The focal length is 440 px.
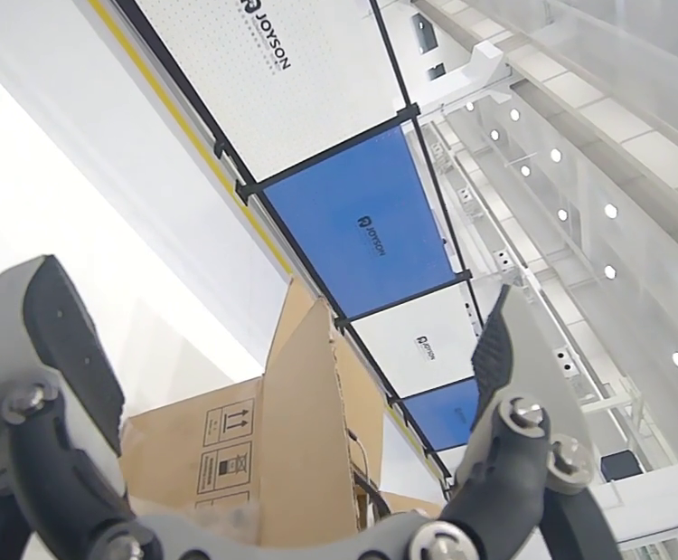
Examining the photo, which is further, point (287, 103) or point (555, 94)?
point (555, 94)

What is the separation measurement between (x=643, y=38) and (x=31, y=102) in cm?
670.2

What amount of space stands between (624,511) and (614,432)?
1.800 meters

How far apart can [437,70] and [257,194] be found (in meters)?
5.631

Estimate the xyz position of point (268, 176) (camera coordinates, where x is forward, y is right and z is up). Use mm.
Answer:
(2659, -432, 645)

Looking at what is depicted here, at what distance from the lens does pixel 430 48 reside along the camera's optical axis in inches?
278.82

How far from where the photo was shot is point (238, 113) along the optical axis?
2.360m

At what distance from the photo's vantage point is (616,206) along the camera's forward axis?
646.1 cm

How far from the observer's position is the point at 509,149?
7.646 metres

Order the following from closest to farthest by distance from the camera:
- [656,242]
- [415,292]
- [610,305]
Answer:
[415,292] < [656,242] < [610,305]

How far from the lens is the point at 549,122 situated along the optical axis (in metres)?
7.019

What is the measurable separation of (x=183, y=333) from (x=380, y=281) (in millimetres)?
2869

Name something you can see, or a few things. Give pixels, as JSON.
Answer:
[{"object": "box", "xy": [229, 441]}]

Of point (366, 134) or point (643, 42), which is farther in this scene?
point (643, 42)

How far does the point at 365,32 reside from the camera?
214.5 cm

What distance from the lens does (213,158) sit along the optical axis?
96.54 inches

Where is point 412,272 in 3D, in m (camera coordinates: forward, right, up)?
(3.339, 0.549, 0.055)

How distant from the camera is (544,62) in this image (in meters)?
6.849
